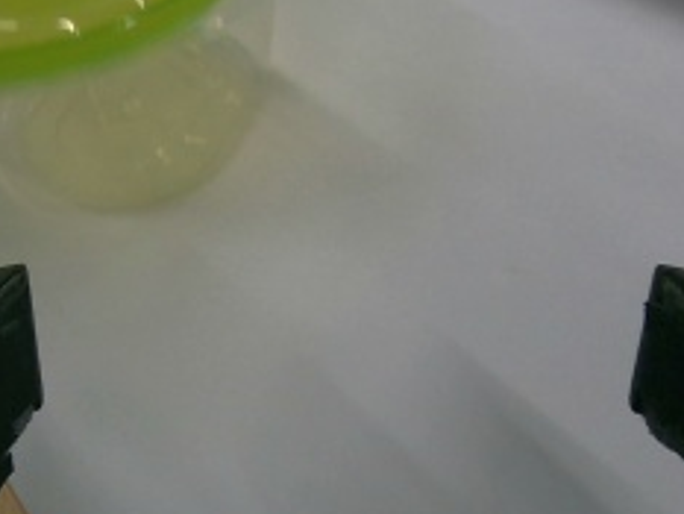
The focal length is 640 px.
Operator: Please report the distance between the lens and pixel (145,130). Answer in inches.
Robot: 7 in
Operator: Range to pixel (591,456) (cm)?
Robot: 13 cm
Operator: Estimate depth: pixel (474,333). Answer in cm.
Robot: 14 cm
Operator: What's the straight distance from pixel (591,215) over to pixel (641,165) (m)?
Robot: 0.02 m
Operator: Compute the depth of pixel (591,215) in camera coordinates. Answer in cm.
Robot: 15 cm
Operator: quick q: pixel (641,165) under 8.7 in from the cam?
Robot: yes
